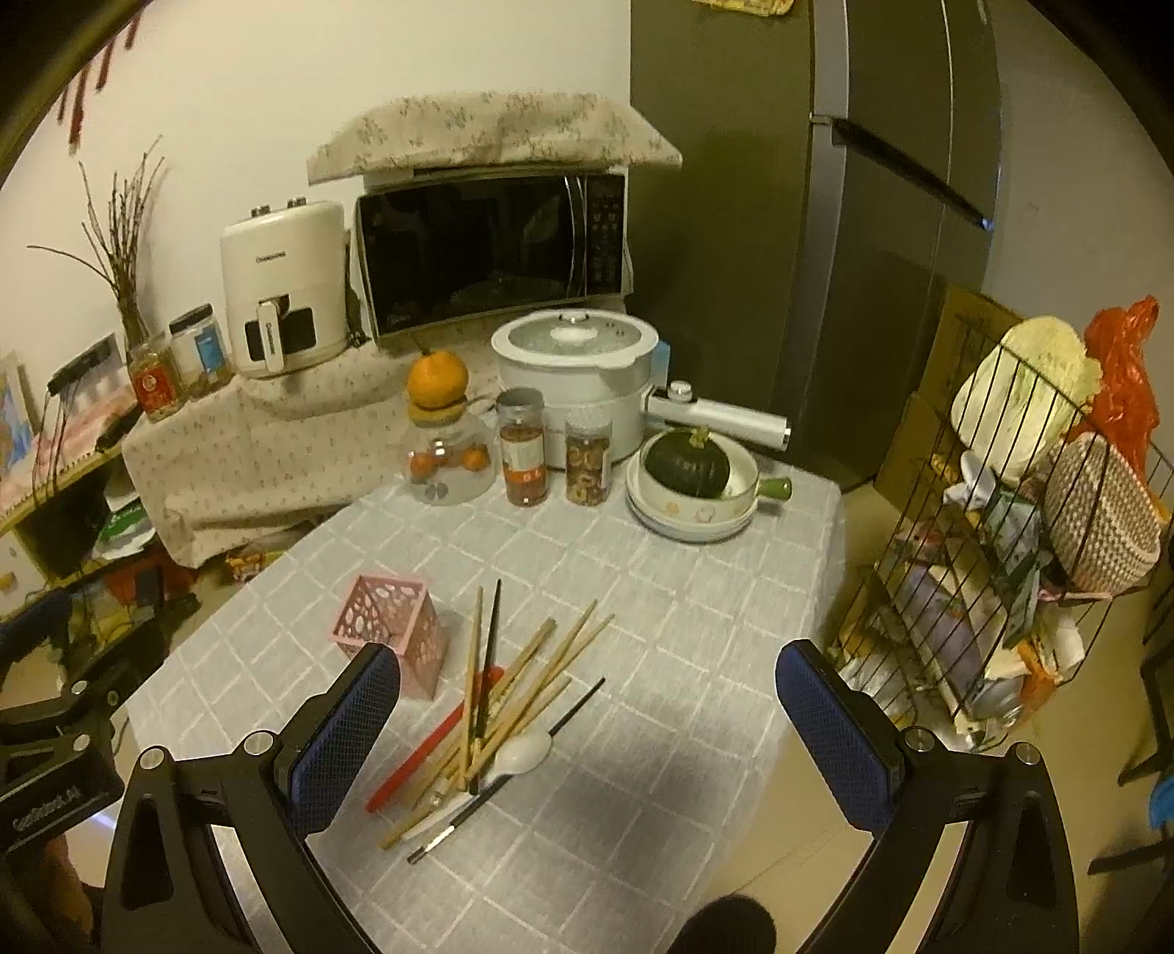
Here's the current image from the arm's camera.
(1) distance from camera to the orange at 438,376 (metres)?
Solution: That's 0.516 m.
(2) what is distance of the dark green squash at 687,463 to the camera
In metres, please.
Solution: Looks like 0.507 m.
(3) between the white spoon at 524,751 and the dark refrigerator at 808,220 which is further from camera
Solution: The more distant is the dark refrigerator.
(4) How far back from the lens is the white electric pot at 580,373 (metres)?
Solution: Roughly 0.539 m.
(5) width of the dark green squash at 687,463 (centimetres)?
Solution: Around 10.0 cm across.
